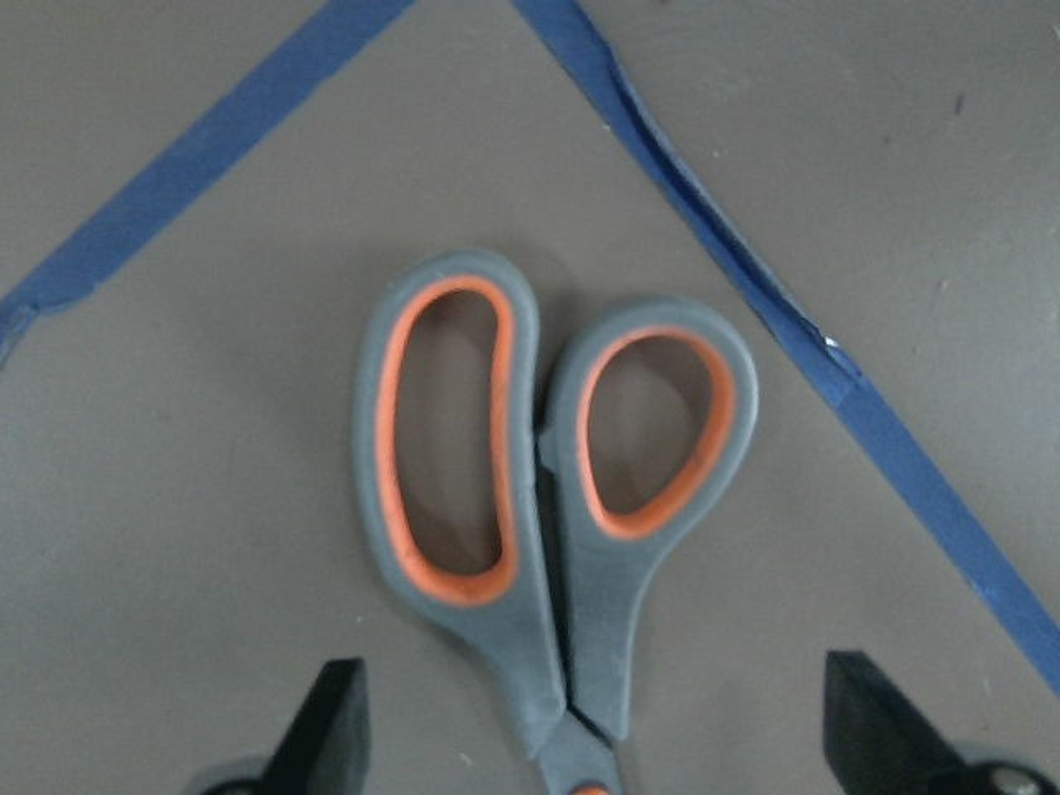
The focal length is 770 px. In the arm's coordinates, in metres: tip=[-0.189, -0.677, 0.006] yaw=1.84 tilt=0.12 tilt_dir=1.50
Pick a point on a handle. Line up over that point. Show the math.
Handle: pixel (499, 608)
Going straight down, the gripper lands at: (590, 676)
Offset right in the image ≈ -0.018 m
Offset up in the image ≈ 0.016 m
Image right, in the arm's axes = (cos(yaw), sin(yaw)) = (cos(1.84), sin(1.84)) = (-0.266, 0.964)
Image up, in the arm's axes = (-sin(yaw), cos(yaw)) = (-0.964, -0.266)
Move = offset right * image right + offset up * image up = -0.018 * (-0.266, 0.964) + 0.016 * (-0.964, -0.266) = (-0.011, -0.022) m
New position = tip + move = (-0.189, -0.677) + (-0.011, -0.022) = (-0.200, -0.699) m
Distance to move = sqrt((-0.011)^2 + (-0.022)^2) = 0.025 m
Lined up before moving (within 0.02 m)? 0.025 >= 0.02, so no
